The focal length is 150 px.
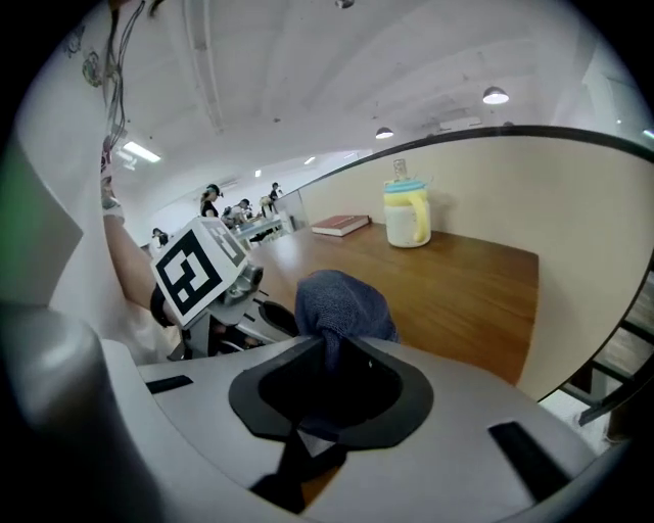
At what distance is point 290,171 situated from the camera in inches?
185.44

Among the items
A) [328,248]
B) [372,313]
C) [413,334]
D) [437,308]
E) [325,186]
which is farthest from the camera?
[325,186]

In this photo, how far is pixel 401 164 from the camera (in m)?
0.32

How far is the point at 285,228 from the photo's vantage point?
1.67 meters

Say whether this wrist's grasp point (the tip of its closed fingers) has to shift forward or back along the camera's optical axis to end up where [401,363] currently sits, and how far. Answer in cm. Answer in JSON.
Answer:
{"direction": "back", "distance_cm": 4.1}

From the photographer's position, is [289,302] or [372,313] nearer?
[372,313]

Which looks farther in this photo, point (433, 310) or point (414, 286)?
point (414, 286)

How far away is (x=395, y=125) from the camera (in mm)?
3965

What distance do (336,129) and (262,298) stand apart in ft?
18.14

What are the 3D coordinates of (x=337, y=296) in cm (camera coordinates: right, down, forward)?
(0.2, 2.8, 11.3)

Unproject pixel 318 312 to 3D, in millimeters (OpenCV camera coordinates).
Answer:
(-12, 37, 106)

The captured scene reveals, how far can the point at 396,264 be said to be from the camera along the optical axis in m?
0.33

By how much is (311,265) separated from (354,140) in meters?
5.58

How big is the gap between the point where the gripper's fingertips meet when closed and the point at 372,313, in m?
0.04

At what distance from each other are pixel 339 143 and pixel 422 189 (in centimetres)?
538.8

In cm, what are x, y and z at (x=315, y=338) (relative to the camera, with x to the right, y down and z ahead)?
(-1.3, 5.2, 9.4)

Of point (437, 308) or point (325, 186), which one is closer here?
point (437, 308)

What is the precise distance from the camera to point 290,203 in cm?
173.3

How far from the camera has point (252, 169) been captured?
12.925 feet

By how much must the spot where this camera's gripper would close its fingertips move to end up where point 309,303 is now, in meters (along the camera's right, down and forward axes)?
(-0.012, -0.020, 0.006)

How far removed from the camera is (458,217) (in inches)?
13.44

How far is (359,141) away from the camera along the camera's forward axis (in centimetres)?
437.5

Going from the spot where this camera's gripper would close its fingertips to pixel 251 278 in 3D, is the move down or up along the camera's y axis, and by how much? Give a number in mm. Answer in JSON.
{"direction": "up", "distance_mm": 33}

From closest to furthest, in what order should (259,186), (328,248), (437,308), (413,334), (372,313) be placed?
(372,313) → (413,334) → (437,308) → (328,248) → (259,186)

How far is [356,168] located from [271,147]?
464.3 centimetres

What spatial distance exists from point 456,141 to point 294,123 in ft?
16.30

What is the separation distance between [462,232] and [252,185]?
5.55 meters
